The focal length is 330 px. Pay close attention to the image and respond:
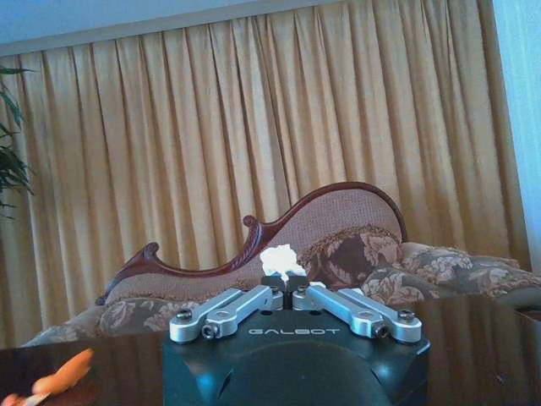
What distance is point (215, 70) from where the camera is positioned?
233.0 centimetres

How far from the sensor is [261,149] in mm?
2274

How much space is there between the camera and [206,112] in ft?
7.650

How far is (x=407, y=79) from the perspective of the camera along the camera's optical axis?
2287 mm

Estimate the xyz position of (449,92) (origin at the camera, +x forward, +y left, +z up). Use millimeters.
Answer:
(2289, -1266, 780)

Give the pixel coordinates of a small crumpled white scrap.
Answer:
(283,260)

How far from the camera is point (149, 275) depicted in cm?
178.3

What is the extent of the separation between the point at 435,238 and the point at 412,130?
2.477 feet

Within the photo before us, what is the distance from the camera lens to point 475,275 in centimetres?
99.5

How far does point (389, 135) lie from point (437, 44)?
0.720m

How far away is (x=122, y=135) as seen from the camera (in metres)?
2.361

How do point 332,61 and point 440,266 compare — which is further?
point 332,61

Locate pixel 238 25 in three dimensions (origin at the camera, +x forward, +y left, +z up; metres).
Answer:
(2.306, 0.199, 1.252)

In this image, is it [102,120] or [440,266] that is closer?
[440,266]

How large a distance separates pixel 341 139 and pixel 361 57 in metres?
0.594

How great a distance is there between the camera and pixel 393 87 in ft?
7.544

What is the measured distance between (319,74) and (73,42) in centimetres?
174.4
